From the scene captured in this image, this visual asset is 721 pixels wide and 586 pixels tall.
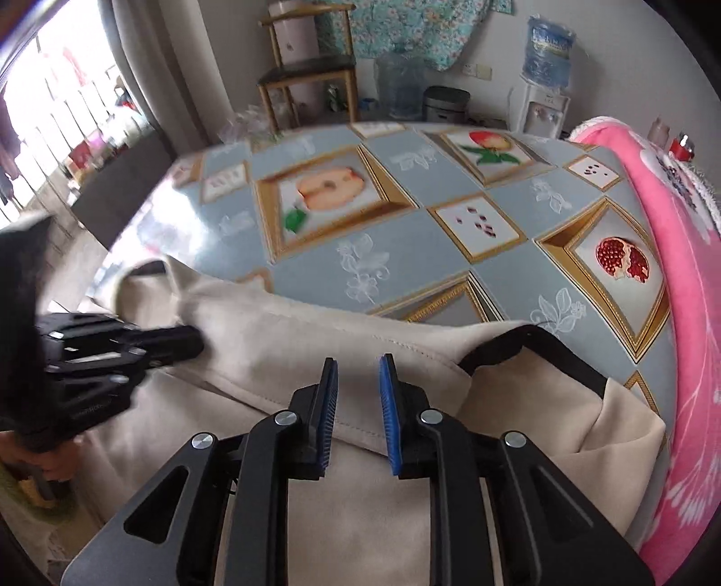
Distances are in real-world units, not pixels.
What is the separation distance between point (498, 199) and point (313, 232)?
178 mm

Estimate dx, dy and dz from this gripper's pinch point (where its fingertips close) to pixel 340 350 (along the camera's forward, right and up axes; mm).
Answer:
(7, -10, 11)

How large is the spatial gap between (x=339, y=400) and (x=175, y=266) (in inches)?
6.41

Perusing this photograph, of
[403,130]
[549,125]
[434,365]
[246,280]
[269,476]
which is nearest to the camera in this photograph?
[269,476]

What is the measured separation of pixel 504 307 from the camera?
17.6 cm

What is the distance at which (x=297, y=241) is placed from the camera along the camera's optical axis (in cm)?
22.5

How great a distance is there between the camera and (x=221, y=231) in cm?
24.8

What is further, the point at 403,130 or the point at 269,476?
the point at 403,130

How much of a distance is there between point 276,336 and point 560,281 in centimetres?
20.9

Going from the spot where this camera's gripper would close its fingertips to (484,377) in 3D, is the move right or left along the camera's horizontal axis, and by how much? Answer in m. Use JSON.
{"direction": "right", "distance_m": 0.070}

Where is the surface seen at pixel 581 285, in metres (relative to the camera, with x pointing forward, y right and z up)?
(0.167, 0.178, 0.011)

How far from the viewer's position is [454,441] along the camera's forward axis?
0.207 ft

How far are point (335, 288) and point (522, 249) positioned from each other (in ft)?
0.511

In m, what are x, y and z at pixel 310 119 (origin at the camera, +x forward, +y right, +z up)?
(1.378, -0.279, 1.063)

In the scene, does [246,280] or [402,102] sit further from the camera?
[402,102]

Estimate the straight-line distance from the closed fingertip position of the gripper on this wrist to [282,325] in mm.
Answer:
52

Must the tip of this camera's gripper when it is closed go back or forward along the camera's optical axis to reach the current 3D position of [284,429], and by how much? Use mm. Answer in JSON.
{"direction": "back", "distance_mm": 60}

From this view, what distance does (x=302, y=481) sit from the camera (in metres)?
0.120

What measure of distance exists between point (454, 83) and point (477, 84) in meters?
0.143

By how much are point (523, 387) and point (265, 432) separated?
0.455 feet

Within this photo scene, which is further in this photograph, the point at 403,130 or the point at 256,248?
the point at 403,130

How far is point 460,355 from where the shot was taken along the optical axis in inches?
5.12

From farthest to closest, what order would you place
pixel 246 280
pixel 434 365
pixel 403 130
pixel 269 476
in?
pixel 403 130 → pixel 246 280 → pixel 434 365 → pixel 269 476

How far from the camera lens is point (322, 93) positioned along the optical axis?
1.300m

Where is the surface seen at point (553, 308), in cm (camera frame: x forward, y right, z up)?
(16.7, 14.4, -0.7)

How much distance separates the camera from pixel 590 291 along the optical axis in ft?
0.528

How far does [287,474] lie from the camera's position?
0.062m
